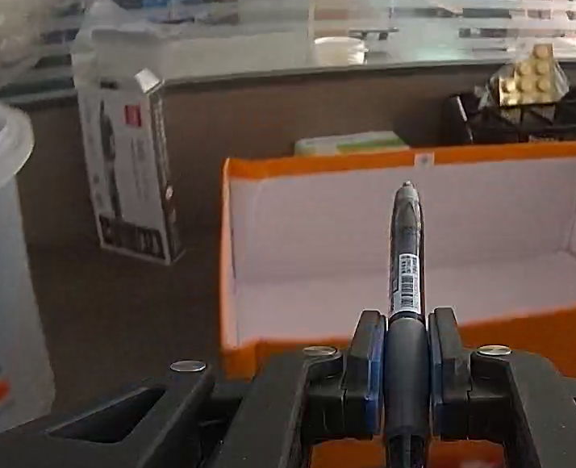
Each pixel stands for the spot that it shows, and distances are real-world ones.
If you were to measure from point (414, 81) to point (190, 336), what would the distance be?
30.5cm

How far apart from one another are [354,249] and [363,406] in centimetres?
36.1

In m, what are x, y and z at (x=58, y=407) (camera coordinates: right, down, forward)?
(-0.150, 0.111, 0.355)

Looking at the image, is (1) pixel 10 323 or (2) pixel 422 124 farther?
(2) pixel 422 124

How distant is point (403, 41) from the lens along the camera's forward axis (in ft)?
1.711

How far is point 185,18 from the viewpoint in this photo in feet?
1.544

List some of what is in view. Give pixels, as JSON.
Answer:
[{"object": "open orange box", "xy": [469, 332]}, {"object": "pen", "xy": [406, 267]}]

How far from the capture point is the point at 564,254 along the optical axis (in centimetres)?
47.3

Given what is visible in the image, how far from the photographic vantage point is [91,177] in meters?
0.480

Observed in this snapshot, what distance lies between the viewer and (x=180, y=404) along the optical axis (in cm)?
8.6

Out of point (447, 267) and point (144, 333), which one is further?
point (447, 267)

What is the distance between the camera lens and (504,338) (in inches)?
10.14

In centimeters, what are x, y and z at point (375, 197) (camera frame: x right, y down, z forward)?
(6.4, -2.7, 43.7)

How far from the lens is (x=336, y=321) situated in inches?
16.49

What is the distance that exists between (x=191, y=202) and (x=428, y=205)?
21.4 cm

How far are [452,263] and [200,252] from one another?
0.209m

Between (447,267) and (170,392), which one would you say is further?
(447,267)

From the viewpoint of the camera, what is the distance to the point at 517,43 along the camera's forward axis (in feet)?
1.795
